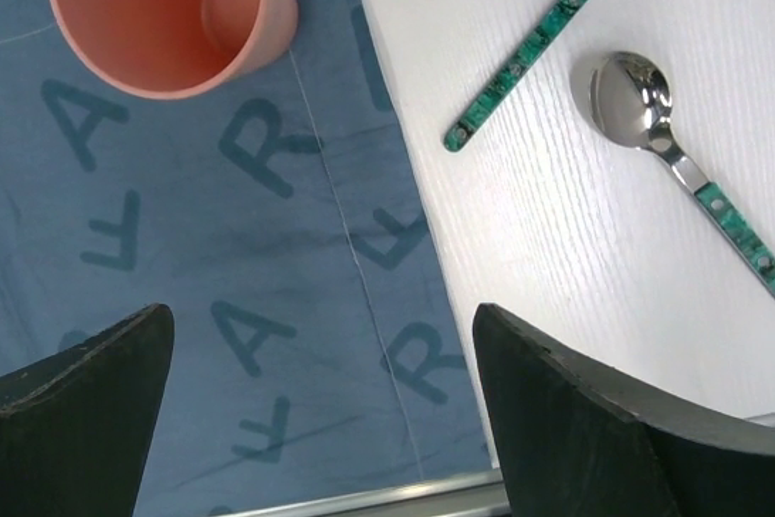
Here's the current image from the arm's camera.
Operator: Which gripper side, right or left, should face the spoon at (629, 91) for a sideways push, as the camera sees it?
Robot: right
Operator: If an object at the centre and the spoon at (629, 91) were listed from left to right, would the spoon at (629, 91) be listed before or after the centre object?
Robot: after
